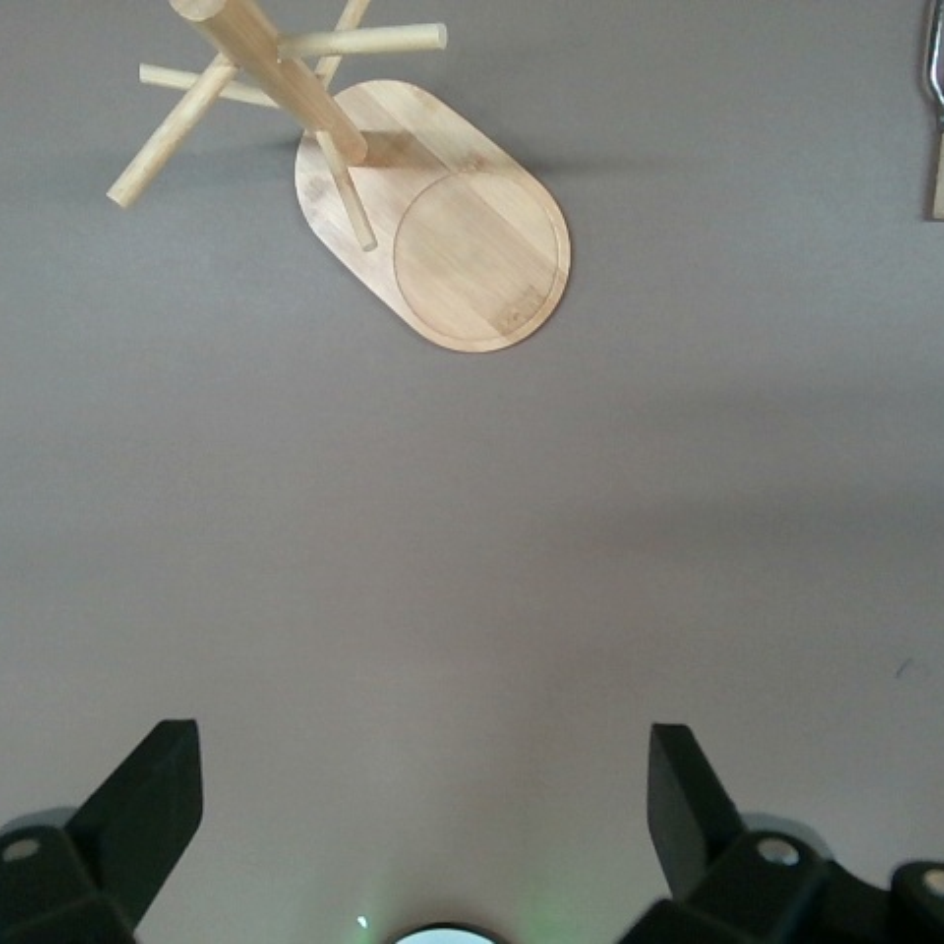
Depth to the thick round post at [297, 87], please. Report lengths in cm.
=> 37.6 centimetres
How should I move, left or right, to get my gripper in line with the thick round post at [297, 87]?
=> Left
How much up or down, in gripper terms, separates the jaws' aim from the thick round post at [297, 87]? Report lengths in cm.
=> Up 23.8 centimetres
